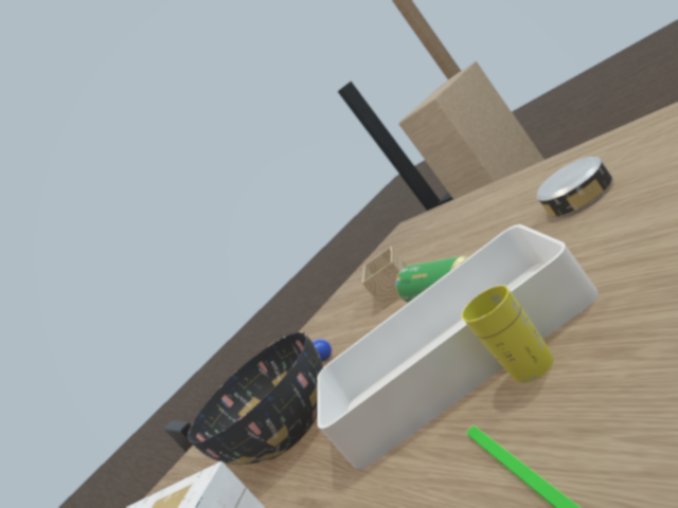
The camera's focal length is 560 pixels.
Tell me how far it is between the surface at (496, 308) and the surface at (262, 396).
approx. 17.2 inches
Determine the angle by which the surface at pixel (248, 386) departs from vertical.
approx. 14°
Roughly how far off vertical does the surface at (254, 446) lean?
approx. 24°
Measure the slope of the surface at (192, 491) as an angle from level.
approx. 0°
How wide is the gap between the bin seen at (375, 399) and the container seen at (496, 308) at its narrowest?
approx. 0.2 inches
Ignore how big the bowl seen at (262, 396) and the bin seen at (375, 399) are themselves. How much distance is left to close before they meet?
approx. 0.5 inches
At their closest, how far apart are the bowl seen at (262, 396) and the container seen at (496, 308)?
approx. 9.1 inches
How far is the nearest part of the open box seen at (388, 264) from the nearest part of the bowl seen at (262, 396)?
approx. 5.7 inches
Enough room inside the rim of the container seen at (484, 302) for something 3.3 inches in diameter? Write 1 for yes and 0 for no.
0
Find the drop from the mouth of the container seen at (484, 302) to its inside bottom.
approx. 2.7 inches
